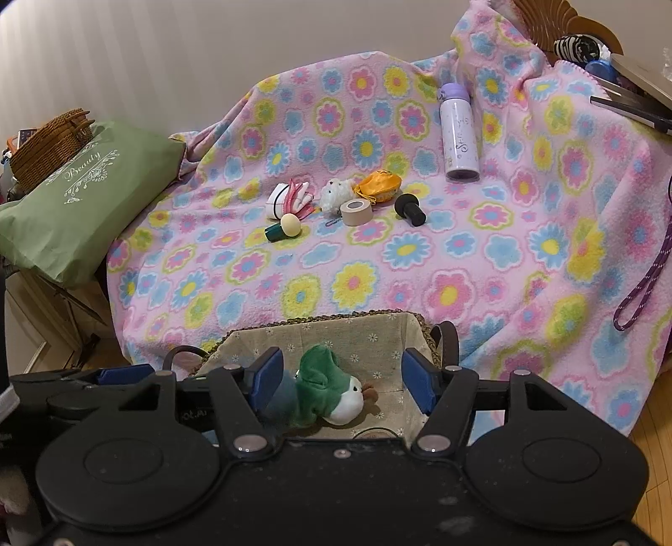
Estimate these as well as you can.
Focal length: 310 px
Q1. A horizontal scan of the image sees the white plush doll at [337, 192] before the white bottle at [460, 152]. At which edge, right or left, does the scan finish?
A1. right

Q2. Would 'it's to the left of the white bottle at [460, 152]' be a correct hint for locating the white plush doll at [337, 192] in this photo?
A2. yes

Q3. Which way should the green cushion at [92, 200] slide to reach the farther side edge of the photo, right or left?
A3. right

